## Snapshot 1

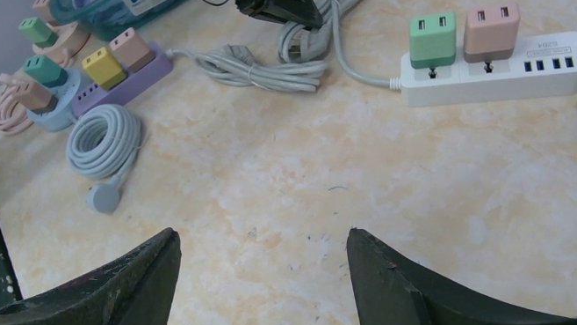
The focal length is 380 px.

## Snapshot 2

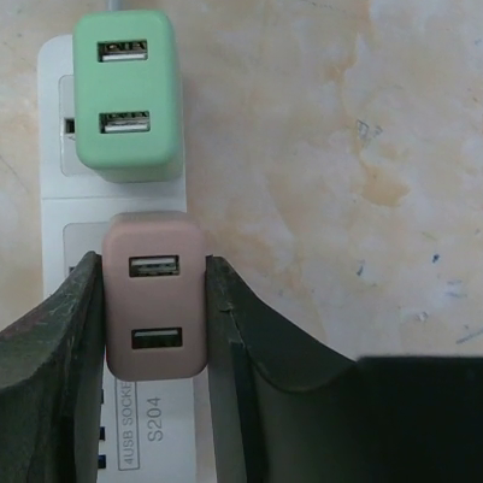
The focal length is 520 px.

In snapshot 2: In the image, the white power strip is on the left.
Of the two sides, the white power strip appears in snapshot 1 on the right.
